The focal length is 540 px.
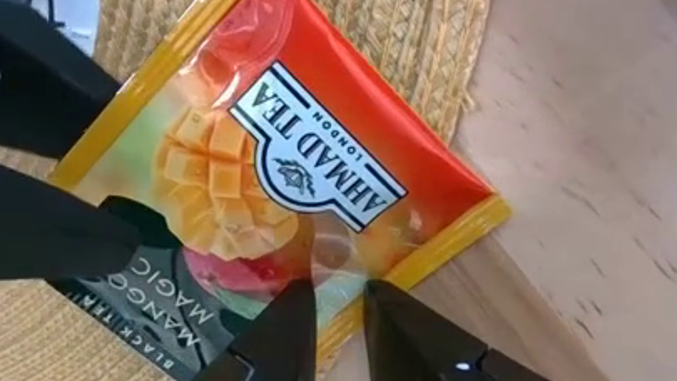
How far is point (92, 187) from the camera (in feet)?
0.33

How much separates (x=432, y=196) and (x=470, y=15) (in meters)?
0.03

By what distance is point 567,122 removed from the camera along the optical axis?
0.10 meters

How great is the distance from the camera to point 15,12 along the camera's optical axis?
0.10 metres

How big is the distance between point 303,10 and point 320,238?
0.04 m

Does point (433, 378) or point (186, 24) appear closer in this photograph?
point (433, 378)

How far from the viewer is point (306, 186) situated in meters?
0.10

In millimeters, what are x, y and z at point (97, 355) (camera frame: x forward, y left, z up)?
(135, 62, -43)

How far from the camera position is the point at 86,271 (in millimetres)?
94

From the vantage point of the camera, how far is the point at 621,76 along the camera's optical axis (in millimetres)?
95

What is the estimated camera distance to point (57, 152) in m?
0.11

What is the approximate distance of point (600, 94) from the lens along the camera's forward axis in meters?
0.10

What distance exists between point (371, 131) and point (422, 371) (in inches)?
1.67

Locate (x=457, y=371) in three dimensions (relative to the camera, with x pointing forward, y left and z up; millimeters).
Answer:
(69, -15, -23)

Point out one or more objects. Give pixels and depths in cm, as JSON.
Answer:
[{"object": "orange tea sachet", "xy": [301, 117], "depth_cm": 9.7}]

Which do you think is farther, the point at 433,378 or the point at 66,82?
the point at 66,82

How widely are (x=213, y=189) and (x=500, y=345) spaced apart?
0.202 feet
